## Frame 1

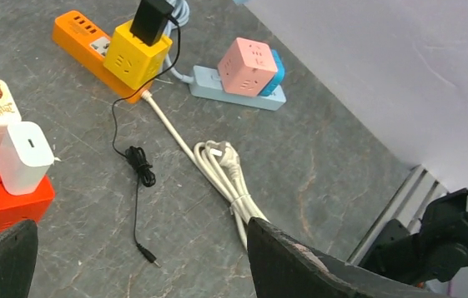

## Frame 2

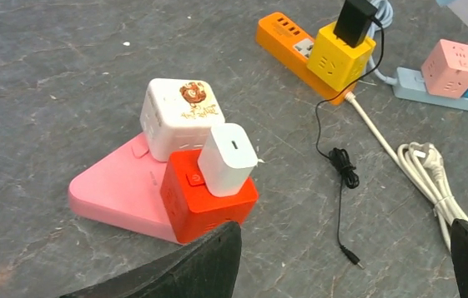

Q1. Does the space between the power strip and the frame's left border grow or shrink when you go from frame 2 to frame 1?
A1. shrink

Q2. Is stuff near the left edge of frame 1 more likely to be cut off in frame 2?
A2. no

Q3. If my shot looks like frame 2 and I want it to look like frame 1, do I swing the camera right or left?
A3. right

